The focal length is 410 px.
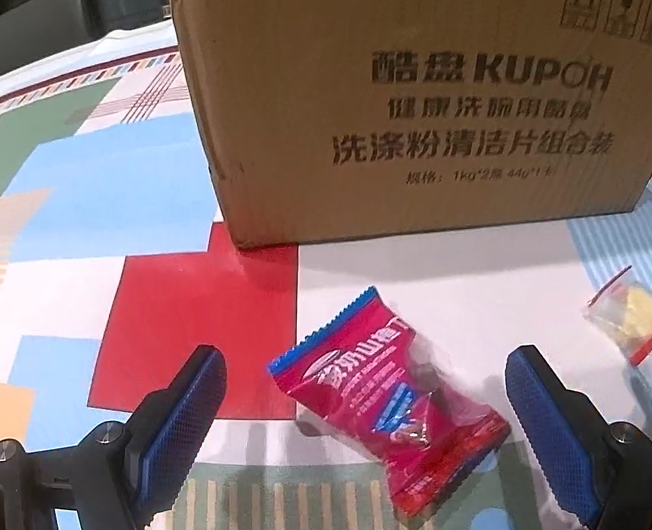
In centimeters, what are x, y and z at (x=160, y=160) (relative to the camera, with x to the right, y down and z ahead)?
(-11.8, -7.2, 26.6)

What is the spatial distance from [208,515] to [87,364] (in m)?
0.092

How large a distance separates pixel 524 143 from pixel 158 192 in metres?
0.211

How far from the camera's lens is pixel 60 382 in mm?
162

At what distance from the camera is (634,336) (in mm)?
142

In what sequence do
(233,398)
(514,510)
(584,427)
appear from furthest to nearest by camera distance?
(233,398) > (514,510) > (584,427)

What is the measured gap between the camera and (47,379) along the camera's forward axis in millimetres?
163

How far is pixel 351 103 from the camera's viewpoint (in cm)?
14.1

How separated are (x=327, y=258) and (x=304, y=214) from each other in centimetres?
2.6

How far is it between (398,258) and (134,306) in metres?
0.132

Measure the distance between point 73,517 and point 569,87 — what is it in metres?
0.271

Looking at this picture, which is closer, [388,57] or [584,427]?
[584,427]

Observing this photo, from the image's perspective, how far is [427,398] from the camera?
0.388 feet

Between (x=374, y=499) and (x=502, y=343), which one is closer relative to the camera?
(x=374, y=499)

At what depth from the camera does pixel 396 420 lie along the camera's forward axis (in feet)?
0.386

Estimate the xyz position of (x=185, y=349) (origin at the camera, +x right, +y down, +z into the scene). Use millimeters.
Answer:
(-62, 38, 171)

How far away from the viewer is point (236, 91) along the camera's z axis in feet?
0.439

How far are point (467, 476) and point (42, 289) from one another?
23.6cm

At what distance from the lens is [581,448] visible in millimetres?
65

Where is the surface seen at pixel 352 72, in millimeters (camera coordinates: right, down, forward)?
(8, -67, 131)

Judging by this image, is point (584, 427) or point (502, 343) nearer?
point (584, 427)

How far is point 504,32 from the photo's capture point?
116mm

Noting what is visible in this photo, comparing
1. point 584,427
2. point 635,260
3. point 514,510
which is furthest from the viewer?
point 635,260
